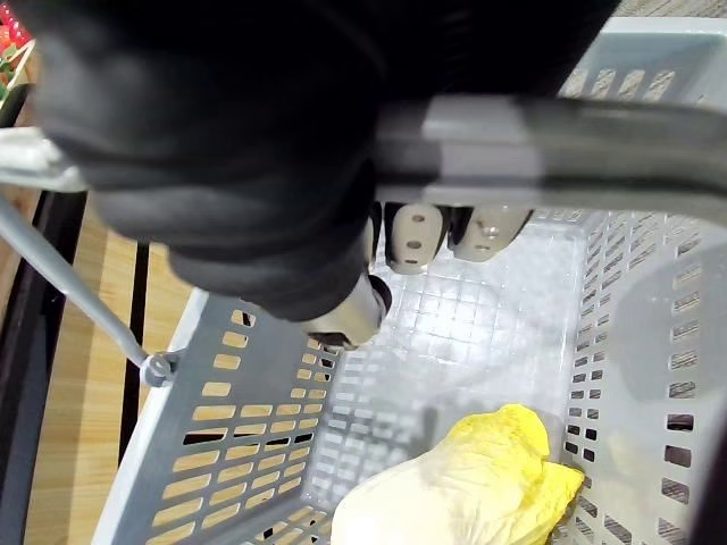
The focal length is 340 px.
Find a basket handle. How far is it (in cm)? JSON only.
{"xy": [591, 153], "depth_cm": 5.1}
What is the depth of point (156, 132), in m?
0.040
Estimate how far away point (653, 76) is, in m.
0.172
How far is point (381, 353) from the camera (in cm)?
33.6
